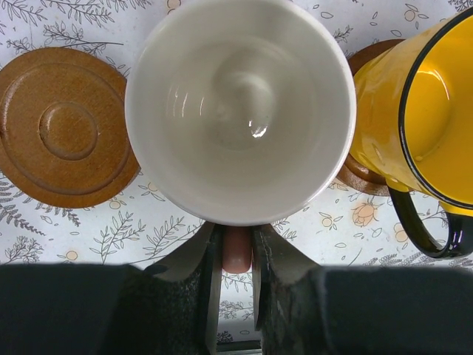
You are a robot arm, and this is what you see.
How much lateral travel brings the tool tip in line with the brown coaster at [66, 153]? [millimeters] left 123 millimeters
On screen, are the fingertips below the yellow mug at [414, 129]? yep
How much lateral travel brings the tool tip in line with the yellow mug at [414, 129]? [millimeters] right 124 millimeters
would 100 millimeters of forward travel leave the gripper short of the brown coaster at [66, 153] nope
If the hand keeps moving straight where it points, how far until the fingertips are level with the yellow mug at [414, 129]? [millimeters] 76 millimeters
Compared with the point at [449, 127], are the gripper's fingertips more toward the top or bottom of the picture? bottom
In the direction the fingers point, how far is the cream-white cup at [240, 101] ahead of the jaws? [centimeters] 4.2 centimeters
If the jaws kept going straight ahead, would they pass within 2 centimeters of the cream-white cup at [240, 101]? nope
